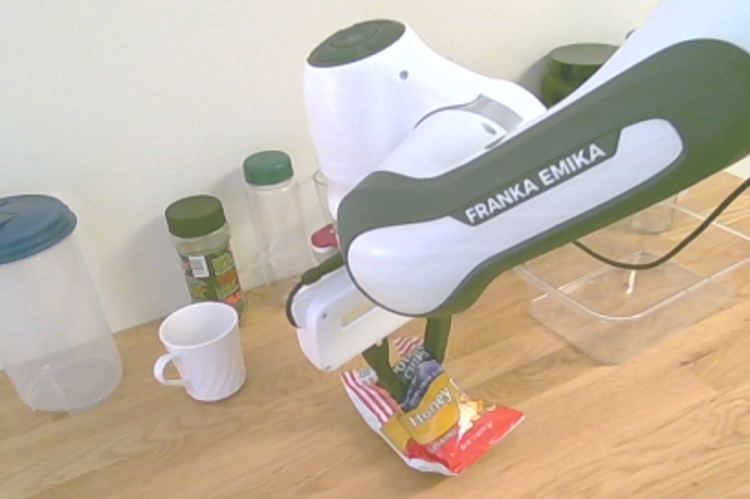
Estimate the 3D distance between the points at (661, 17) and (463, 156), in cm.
13.9
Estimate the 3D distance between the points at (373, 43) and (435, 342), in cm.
32.4
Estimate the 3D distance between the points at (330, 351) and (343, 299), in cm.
5.0
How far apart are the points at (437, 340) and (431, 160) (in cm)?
30.8
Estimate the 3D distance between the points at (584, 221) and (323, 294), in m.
0.266
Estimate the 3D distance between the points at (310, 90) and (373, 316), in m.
0.198
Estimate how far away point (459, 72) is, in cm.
46.8
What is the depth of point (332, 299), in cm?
57.2
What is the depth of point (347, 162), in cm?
49.8
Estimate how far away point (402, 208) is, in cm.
39.8
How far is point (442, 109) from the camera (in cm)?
46.4
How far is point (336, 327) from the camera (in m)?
0.591
